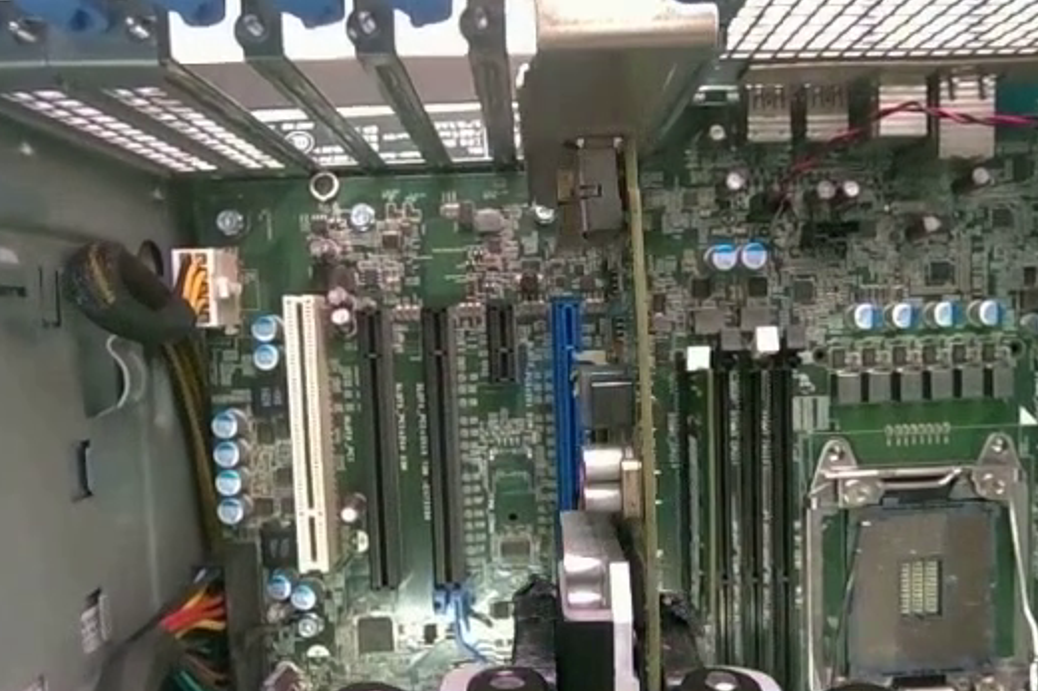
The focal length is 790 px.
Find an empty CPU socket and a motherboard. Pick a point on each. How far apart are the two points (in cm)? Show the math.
Empty CPU socket: at (919, 586), depth ≈ 26.2 cm
Motherboard: at (463, 429), depth ≈ 25.4 cm
Gap across the image ≈ 16.1 cm
Depth gap = 26.2 - 25.4 = 0.8 cm
Straight-line distance = sqrt(gap across the image^2 + depth gap^2) = sqrt(16.1^2 + 0.8^2) = 16.1 cm
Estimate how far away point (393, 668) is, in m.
0.258
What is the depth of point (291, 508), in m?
0.254
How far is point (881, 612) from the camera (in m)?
0.261
